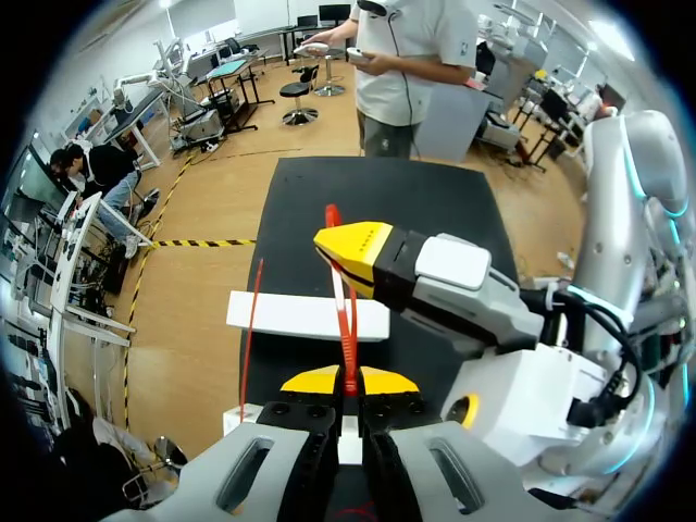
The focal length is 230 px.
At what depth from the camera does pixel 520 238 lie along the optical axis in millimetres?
1495

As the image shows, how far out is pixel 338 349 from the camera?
44.6cm

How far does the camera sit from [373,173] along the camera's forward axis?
622mm

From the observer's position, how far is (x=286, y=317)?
0.358m

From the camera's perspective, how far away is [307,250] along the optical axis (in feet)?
1.721

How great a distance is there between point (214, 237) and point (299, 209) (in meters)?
1.182

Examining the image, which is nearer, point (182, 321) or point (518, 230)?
point (182, 321)

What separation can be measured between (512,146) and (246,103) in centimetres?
301.4

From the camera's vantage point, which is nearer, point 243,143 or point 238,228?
point 238,228

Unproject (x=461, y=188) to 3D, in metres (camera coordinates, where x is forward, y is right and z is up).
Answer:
(0.618, 0.330, 0.245)

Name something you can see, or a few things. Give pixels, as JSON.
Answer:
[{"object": "red tape", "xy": [347, 326]}]

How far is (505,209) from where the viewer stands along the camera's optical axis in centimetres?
159.4

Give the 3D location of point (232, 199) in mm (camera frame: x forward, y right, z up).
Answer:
(1528, -922, 529)

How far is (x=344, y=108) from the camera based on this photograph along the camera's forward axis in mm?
2027

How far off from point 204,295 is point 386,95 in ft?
4.749

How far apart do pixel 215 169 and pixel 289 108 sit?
1096 millimetres

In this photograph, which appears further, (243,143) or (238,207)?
(243,143)

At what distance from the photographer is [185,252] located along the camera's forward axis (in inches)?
53.32
